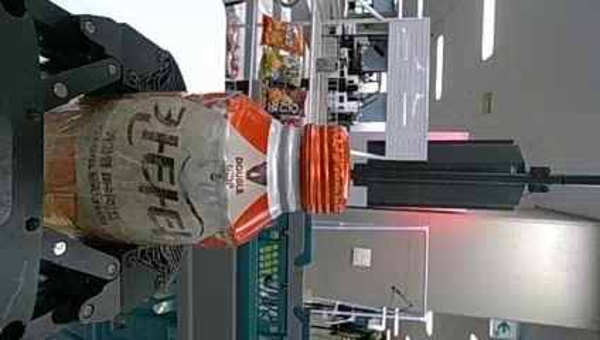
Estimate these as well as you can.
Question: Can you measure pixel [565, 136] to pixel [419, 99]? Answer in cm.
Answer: 176.9 centimetres

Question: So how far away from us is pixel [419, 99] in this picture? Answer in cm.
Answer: 146.5 centimetres

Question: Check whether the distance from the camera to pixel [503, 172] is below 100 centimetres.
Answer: no

